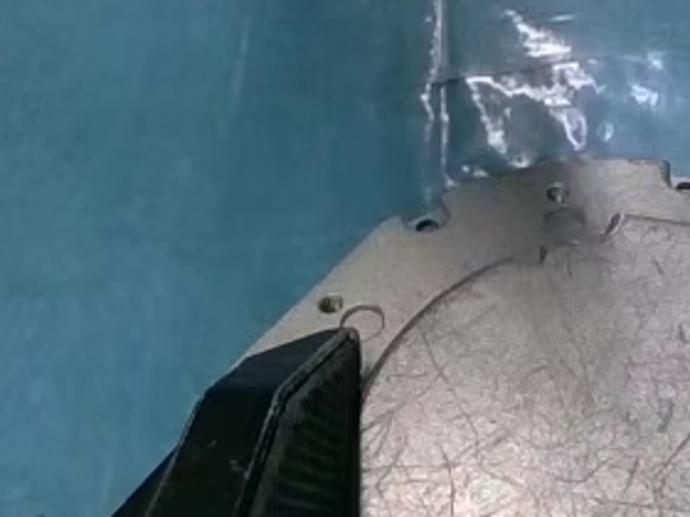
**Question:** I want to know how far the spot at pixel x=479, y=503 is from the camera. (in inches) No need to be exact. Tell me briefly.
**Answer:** Close to 3 inches.

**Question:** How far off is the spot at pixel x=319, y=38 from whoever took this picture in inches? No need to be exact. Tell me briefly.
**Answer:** Estimated at 8 inches.

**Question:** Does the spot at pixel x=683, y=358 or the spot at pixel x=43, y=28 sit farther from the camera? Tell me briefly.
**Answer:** the spot at pixel x=43, y=28

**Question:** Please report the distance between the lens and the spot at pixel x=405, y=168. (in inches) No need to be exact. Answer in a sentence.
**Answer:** It's 7 inches away.

